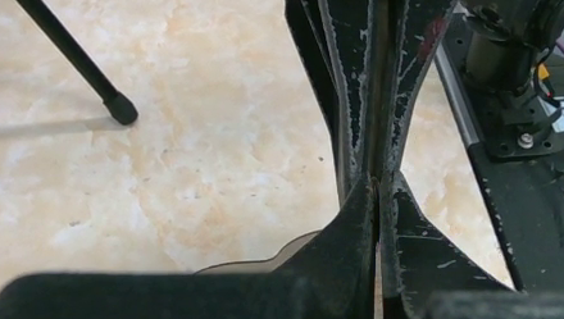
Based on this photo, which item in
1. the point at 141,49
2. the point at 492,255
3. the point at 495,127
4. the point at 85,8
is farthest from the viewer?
the point at 85,8

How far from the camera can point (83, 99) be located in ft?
1.63

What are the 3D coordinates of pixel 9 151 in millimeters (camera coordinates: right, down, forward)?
(-203, -8, 462)

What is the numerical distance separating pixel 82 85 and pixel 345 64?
41.2cm

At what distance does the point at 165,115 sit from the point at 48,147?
8.9cm

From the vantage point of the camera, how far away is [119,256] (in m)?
0.41

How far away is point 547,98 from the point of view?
48.9cm

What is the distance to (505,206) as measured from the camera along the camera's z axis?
1.383ft

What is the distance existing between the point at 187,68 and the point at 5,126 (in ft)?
0.49

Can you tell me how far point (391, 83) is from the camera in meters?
0.14

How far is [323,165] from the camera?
453mm

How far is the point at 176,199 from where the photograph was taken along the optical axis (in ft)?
1.42

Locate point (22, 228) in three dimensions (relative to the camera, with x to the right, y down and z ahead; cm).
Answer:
(-17.4, 4.6, 42.0)

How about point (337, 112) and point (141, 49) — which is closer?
point (337, 112)

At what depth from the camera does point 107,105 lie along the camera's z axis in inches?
18.41

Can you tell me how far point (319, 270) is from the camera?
8.2 cm

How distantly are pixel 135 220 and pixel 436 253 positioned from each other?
0.36 meters

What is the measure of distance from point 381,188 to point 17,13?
21.17 inches

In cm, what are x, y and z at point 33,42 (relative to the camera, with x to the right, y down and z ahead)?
(-22.2, -10.8, 54.2)

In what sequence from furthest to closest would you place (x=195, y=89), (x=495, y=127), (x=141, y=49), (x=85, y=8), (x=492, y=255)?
1. (x=85, y=8)
2. (x=141, y=49)
3. (x=195, y=89)
4. (x=495, y=127)
5. (x=492, y=255)

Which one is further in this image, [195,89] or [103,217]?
[195,89]

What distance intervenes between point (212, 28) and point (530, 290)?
0.38m

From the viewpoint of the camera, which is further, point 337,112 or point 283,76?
point 283,76
